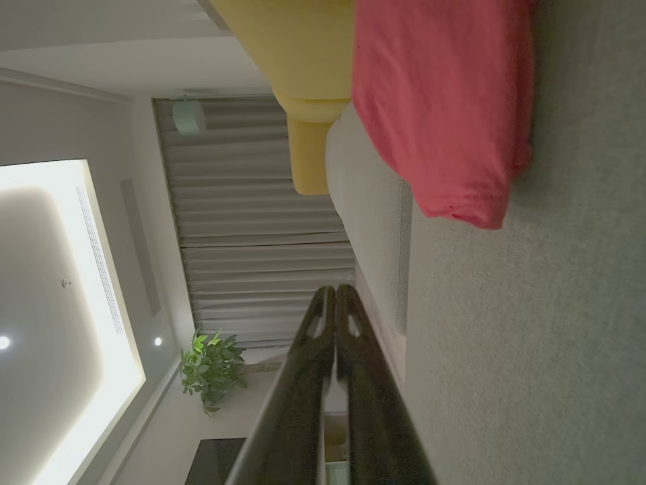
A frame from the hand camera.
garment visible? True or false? true
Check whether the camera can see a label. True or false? false
